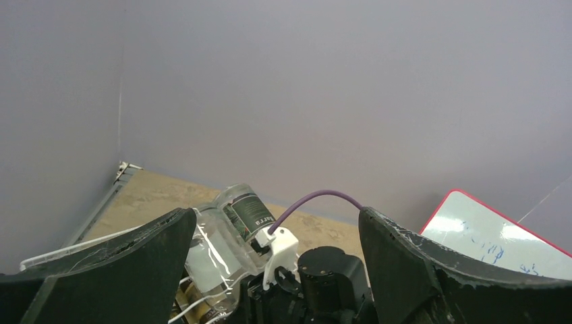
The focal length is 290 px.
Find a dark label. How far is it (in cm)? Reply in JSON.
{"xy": [247, 212], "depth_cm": 51.8}
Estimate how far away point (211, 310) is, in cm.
48.1
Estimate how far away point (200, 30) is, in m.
0.599
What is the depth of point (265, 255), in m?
0.374
